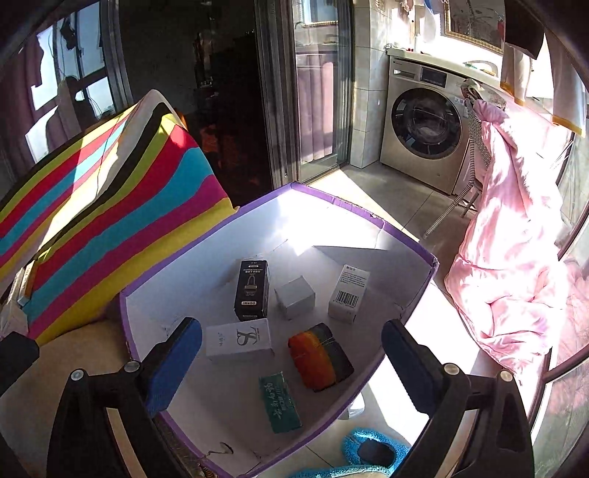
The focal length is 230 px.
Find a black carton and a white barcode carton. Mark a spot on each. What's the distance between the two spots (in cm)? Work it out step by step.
Black carton: pixel (252, 290), depth ≈ 30.2 cm
White barcode carton: pixel (349, 293), depth ≈ 28.7 cm
Offset in the image plane ≈ 12.7 cm
Depth offset = 30.2 − 28.7 = 1.5 cm
Distance = √(offset in the image plane² + depth offset²) = √(12.7² + 1.5²) = 12.8 cm
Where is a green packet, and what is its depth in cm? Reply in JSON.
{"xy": [279, 402], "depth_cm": 21.1}
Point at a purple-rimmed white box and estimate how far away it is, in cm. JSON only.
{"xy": [331, 228], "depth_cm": 33.9}
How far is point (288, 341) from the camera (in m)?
0.27
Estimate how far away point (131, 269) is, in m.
0.20
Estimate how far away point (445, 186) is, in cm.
120.9
